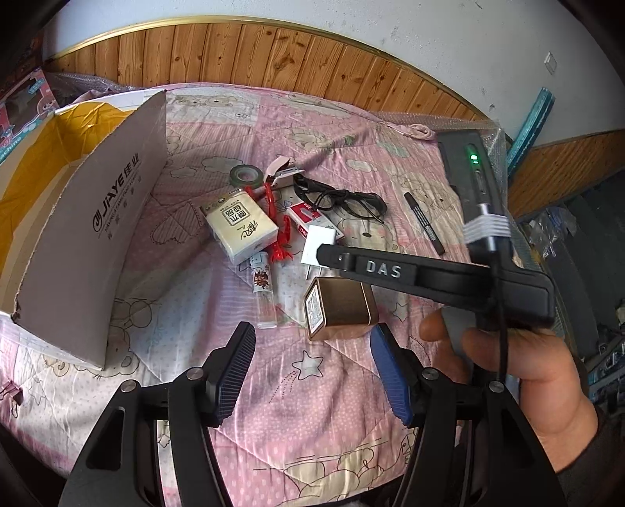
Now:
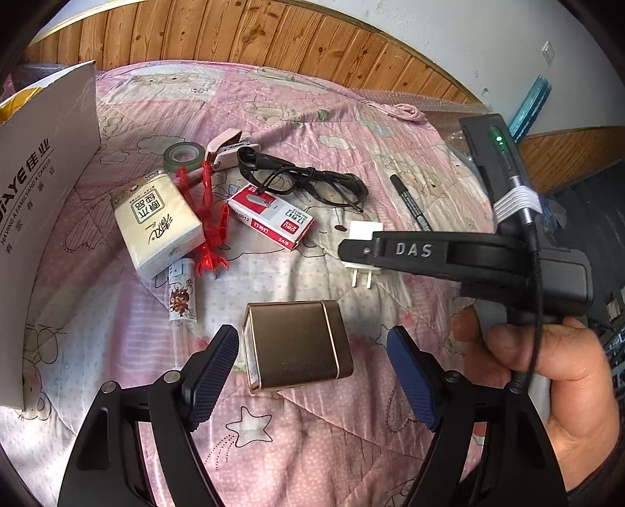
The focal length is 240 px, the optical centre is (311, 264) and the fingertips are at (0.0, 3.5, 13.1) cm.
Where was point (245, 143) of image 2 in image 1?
[294, 169]
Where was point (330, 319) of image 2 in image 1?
[365, 289]
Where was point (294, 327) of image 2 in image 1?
[344, 294]
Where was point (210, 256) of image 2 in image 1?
[281, 251]
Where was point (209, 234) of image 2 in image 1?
[278, 235]
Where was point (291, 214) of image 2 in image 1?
[331, 224]
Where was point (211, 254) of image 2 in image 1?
[281, 250]
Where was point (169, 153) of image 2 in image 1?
[234, 173]
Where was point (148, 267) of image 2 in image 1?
[240, 255]
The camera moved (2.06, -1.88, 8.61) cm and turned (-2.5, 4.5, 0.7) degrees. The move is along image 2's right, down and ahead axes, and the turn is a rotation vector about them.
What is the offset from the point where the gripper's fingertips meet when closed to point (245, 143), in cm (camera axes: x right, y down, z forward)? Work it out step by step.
Same point in image 1: (294, 169)
Lens distortion: too large to triangulate
Estimated depth ≈ 23.6 cm
Right of the camera ≈ -7.4 cm
Down from the camera ≈ -13.4 cm
From the fingertips = (right, down, depth) - fingertips = (-7.4, -13.4, 23.6) - (0.0, 3.5, 13.1) = (-7.4, -16.9, 10.5) cm
Between the fingers? no
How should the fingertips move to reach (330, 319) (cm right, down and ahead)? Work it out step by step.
Same point in image 1: (365, 289)
Lens distortion: small
Without the rotation = (365, 289) rotated by (2.5, -4.5, -0.7) degrees = (346, 278)
Shift in y = 278 - 319 = -41 px
Pixels from centre = 278 - 264 = 14 px
Depth = (focal length * move down - pixels from centre * move ahead) / shift = (240 * (-1.88) - 14 * 8.61) / (-41) = (-451.2 - 120.54) / (-41) = -571.74 / (-41) = 13.9 cm
Right of the camera = (x - centre x) * depth / focal length = (330 - 311) * 13.9 / 240 = 1.1 cm
Down from the camera = (y - centre y) * depth / focal length = (319 - 264) * 13.9 / 240 = 3.2 cm
From the fingertips = (right, down, depth) - fingertips = (1.1, 3.2, 13.9) - (0.0, 3.5, 13.1) = (1.1, -0.3, 0.8) cm
Between the fingers? maybe
